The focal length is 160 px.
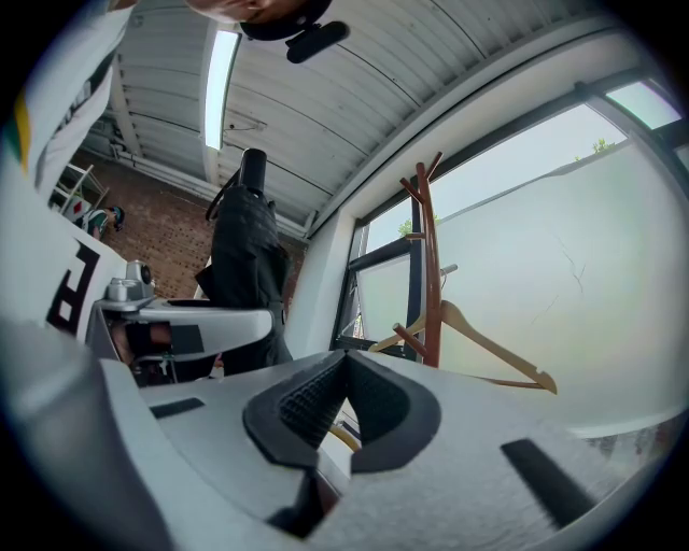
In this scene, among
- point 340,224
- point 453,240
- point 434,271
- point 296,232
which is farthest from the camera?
point 296,232

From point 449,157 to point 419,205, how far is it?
20.44 inches

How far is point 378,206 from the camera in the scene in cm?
177.7

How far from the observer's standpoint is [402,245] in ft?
3.974

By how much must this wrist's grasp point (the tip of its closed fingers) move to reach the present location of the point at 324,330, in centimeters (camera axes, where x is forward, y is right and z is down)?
(140.9, -20.5, 53.0)

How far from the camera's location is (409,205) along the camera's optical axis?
4.738ft

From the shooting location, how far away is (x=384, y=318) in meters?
1.335

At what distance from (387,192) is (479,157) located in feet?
2.974

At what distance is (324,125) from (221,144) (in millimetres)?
1054

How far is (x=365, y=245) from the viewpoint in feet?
6.299

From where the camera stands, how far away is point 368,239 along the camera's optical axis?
190.8 cm

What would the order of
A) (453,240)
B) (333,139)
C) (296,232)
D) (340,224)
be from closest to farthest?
(453,240) < (333,139) < (340,224) < (296,232)

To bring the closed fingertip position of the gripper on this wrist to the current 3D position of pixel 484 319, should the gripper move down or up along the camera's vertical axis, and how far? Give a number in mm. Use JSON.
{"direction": "down", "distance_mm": 183}

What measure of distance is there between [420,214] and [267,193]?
219.8 centimetres

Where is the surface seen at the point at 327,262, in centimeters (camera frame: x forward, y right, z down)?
(168.8, -19.4, -9.5)

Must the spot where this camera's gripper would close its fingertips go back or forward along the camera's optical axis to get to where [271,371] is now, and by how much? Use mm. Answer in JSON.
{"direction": "back", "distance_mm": 22}

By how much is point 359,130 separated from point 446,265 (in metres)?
1.418

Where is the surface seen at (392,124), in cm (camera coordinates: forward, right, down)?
(113.0, 41.1, -131.4)

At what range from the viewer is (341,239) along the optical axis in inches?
72.79

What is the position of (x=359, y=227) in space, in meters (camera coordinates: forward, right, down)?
(2.003, 0.160, -0.549)

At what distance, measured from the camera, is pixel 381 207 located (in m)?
1.744

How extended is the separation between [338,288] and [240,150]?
208.8 cm

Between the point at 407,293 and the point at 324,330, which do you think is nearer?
the point at 407,293

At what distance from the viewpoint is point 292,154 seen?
61.77 inches

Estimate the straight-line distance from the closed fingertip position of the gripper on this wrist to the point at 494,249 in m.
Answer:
0.998

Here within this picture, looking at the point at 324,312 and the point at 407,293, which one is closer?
the point at 407,293

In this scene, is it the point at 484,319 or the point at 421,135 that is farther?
the point at 421,135
